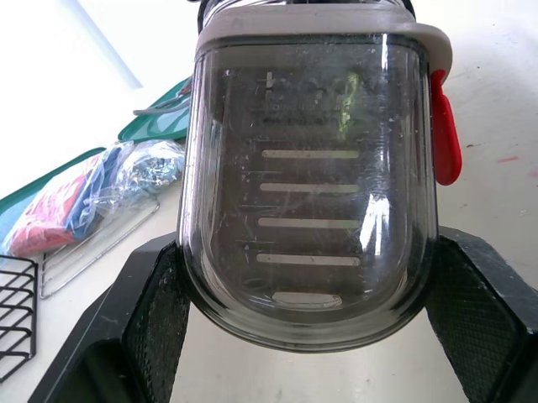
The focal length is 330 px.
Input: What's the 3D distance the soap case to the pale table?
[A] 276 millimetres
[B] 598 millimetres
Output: A
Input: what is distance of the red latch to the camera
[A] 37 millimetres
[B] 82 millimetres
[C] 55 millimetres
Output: B
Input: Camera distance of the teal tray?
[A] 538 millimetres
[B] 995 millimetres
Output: A
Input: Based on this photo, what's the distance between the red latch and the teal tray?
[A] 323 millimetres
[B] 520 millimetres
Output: B
